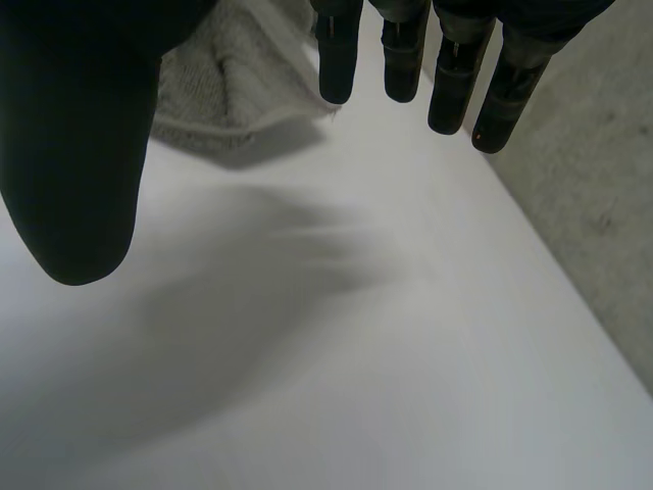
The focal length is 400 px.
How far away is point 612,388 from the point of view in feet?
1.484

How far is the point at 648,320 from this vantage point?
1.612 ft

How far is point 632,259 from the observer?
499mm

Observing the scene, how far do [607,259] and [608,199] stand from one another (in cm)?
7.8

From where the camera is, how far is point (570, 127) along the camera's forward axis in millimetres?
535

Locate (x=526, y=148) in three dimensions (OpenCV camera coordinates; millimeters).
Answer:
(293, -134, 575)

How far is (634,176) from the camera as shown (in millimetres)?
492

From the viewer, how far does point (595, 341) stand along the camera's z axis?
1.597 ft

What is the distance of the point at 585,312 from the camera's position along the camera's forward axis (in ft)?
1.668

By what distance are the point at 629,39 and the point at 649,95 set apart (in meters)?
0.075

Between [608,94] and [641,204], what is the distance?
14.5 centimetres

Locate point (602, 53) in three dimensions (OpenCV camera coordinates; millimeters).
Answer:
(356, -239, 507)

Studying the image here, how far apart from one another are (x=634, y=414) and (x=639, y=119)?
347mm

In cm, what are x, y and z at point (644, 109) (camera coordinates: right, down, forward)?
(38.9, -16.0, 48.2)

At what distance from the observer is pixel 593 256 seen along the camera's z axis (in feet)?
1.728

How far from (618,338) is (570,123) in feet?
0.947

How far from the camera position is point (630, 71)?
48.9cm

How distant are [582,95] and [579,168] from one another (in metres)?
0.096
